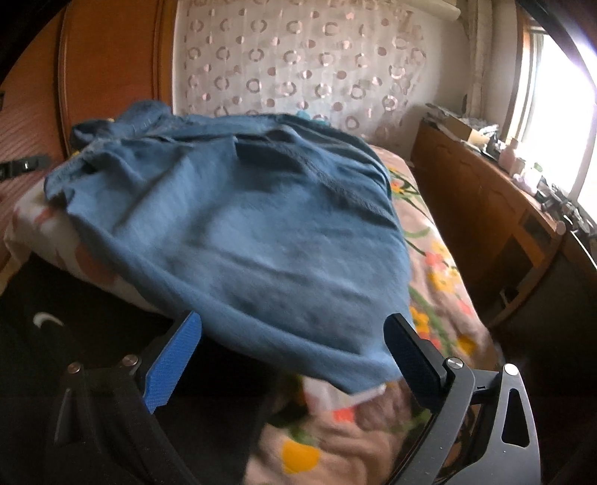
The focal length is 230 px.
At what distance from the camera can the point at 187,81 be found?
162.6 cm

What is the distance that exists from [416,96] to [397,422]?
2.25 m

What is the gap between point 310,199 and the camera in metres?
0.20

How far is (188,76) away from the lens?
158.6 centimetres

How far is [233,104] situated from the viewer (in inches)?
71.00

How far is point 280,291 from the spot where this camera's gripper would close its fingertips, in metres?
0.01

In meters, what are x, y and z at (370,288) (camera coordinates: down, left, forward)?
(0.027, -0.051, 0.141)

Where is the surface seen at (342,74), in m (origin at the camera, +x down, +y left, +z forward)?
(-1.480, -0.427, 1.526)

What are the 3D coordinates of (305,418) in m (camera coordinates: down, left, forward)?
(0.257, -0.020, 0.274)

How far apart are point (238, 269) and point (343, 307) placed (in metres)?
0.07

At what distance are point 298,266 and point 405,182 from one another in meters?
1.01

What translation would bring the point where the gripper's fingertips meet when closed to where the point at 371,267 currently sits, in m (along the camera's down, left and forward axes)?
(-0.022, -0.055, 0.026)

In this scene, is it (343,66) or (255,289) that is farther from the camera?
(343,66)

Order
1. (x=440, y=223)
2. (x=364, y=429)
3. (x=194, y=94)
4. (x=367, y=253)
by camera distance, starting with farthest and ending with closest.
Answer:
(x=194, y=94)
(x=440, y=223)
(x=364, y=429)
(x=367, y=253)

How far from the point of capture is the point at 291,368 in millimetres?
111

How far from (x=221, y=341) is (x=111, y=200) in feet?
0.65

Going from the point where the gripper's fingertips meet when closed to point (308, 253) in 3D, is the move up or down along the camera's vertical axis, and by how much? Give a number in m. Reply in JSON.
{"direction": "up", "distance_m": 0.032}

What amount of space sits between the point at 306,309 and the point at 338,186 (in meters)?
0.13

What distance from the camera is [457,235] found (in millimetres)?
1166

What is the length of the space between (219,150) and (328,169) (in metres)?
0.11

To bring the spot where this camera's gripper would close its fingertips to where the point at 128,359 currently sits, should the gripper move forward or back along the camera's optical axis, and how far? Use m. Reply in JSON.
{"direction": "back", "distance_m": 0.068}

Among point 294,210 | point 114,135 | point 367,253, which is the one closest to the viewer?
point 367,253

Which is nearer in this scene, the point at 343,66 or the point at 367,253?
the point at 367,253

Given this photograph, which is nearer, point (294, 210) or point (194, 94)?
point (294, 210)

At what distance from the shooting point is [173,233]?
6.45 inches

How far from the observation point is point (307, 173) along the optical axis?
0.664 feet

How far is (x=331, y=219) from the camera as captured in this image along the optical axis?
0.19 metres
